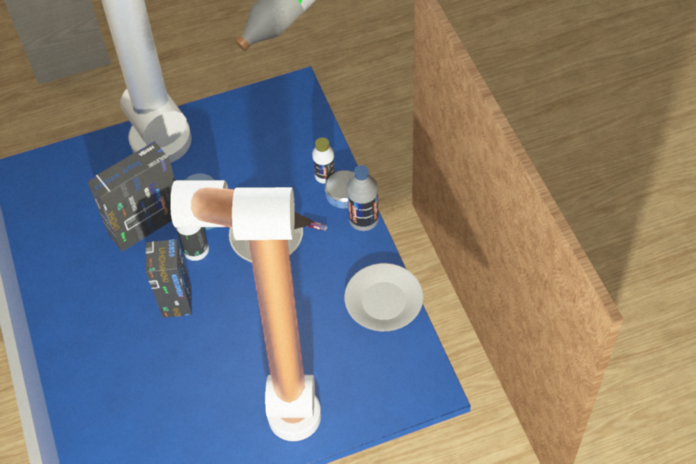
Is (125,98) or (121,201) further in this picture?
(125,98)

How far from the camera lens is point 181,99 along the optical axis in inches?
141.11

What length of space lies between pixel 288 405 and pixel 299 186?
1.964ft

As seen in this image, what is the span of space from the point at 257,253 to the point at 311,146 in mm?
849

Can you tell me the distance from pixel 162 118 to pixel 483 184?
0.75m

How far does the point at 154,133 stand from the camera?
2.41 meters

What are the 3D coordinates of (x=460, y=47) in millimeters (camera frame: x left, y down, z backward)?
(-249, -410, -2434)

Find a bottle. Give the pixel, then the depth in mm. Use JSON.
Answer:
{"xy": [362, 199], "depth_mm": 2283}

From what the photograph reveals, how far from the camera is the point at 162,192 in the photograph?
2.32m

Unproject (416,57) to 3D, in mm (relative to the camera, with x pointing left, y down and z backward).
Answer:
(-172, -439, -2760)

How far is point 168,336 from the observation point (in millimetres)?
2254

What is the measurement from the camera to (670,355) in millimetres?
3000

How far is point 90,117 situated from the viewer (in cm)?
355.8

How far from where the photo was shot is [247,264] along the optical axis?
7.688 feet

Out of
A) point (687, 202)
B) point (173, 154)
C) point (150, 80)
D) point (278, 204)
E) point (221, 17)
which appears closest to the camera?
point (278, 204)

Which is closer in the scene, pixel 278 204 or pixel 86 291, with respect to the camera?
pixel 278 204

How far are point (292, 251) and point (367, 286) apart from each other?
174mm

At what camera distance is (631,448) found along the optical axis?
2856mm
